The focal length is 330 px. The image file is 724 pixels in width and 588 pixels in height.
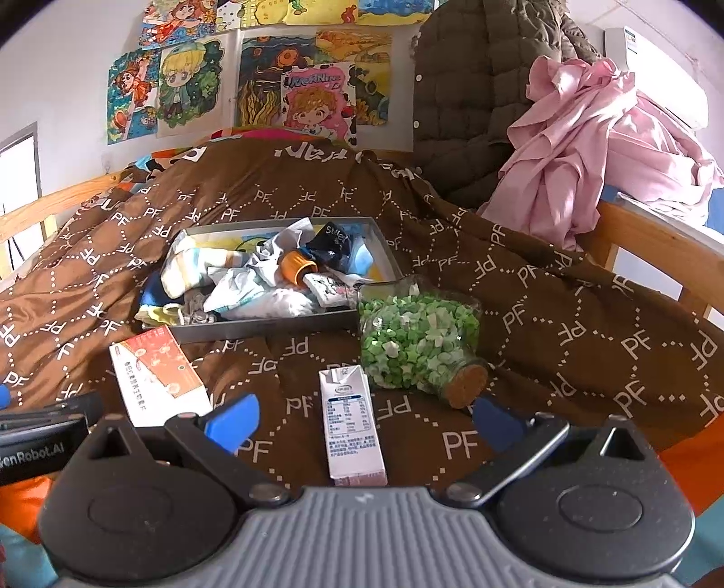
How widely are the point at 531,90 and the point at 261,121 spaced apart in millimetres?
886

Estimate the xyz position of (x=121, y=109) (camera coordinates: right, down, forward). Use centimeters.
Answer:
(-95.0, -79.7, 85.6)

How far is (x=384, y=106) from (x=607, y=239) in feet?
3.00

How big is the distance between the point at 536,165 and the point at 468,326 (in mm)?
305

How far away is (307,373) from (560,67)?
2.193 ft

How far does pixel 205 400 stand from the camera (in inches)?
10.86

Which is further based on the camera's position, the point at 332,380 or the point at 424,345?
the point at 424,345

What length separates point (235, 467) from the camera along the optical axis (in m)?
0.06

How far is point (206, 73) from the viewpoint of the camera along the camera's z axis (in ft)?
2.84

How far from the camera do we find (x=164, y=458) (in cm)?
7.1

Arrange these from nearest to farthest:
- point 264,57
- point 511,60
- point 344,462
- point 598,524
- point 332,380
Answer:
point 598,524 → point 344,462 → point 332,380 → point 511,60 → point 264,57

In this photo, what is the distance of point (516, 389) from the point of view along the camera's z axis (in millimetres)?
300

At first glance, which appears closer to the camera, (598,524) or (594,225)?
(598,524)

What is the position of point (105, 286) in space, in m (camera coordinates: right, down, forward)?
(-0.401, -0.042, 0.401)

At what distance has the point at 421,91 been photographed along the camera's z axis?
75.5 centimetres

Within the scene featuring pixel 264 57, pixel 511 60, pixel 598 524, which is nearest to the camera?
pixel 598 524

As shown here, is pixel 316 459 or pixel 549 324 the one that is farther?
pixel 549 324

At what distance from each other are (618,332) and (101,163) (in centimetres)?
161.8

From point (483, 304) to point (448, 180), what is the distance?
453 millimetres

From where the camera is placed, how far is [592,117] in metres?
0.39

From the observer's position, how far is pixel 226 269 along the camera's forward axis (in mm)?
434

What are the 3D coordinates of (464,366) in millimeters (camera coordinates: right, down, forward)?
(88, 47, 286)

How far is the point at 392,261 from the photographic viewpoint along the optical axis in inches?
20.28
